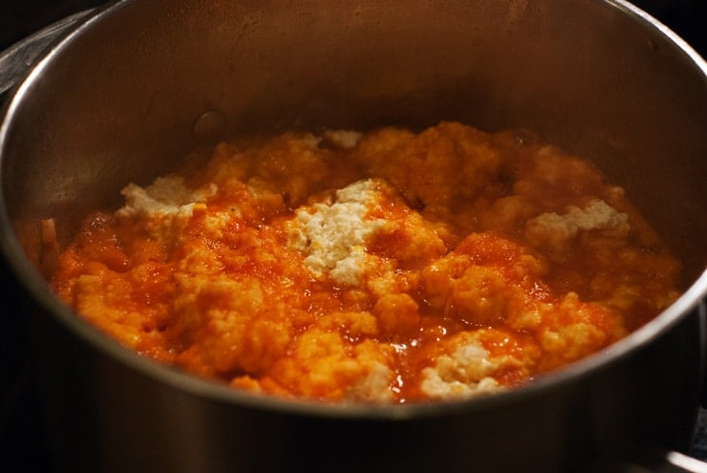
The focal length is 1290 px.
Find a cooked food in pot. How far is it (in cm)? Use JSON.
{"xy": [372, 266], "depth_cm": 39.3}
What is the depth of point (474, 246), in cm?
39.8
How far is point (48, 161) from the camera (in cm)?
38.3
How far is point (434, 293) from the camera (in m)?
0.390
